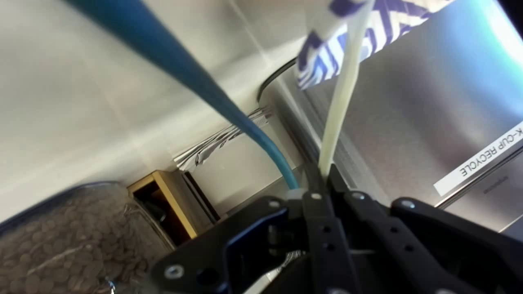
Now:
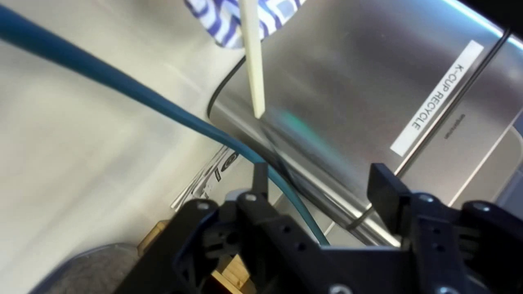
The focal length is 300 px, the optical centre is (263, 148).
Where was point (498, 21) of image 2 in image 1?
out of view
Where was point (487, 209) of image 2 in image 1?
on the gripper
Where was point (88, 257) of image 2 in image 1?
[92, 191]
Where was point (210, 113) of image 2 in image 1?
[267, 86]
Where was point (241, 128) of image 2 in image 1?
[294, 113]
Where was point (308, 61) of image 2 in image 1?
[386, 71]
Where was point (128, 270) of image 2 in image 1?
[130, 217]
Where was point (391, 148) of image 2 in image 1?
[434, 185]
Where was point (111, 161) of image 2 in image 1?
[171, 106]
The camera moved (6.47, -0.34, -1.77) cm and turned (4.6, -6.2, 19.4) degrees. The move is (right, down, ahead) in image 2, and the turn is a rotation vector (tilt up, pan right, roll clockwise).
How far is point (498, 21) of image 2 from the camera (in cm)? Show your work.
Same point in image 1: out of view, so can't triangulate
Estimated depth ~ 26.2 cm
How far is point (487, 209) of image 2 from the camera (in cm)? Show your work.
Same point in image 1: it moves with the camera, so can't triangulate
Estimated depth ~ 11.3 cm
